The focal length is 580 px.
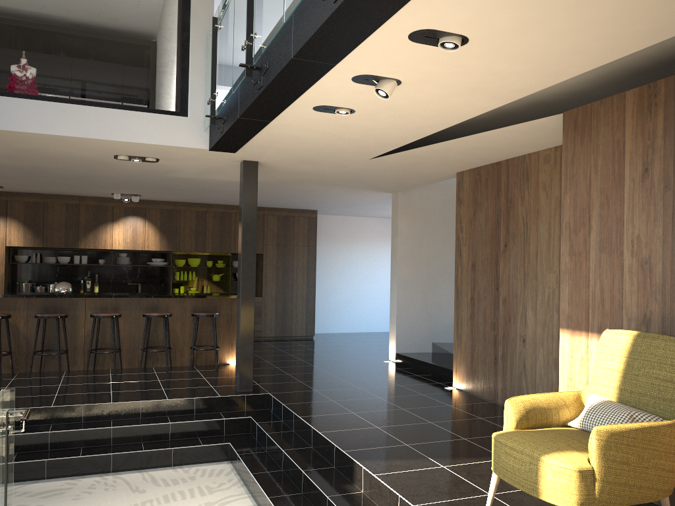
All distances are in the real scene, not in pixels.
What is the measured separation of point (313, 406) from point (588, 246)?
10.7 feet

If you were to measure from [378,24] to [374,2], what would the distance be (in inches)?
9.2

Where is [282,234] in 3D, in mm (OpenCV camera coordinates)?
(-1132, -538, 12021)

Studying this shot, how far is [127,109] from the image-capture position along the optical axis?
599cm

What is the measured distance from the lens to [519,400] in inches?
141

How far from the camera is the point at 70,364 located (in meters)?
7.92

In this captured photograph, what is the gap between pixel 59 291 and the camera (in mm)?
7781

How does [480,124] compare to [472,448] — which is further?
[480,124]

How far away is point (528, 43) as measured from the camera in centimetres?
318

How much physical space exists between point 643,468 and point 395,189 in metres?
6.37

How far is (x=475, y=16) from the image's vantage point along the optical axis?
2862mm

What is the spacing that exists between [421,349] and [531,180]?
13.2 ft

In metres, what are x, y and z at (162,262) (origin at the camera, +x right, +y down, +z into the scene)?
(-3.45, 0.03, 11.52)

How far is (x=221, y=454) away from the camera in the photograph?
19.6ft

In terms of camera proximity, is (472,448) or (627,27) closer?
(627,27)

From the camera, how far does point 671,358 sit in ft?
10.9

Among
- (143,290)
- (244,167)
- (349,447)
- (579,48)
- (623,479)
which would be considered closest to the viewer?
(623,479)

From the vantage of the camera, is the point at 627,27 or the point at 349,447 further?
the point at 349,447

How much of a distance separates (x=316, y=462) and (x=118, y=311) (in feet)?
14.6

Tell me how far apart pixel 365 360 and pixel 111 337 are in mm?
3832

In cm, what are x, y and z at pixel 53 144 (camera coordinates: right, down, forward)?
(-298, -122, 613)

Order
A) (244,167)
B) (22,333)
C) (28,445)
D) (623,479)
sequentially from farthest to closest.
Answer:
(22,333) > (244,167) > (28,445) > (623,479)

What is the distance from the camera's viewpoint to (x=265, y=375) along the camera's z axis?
7.84 metres
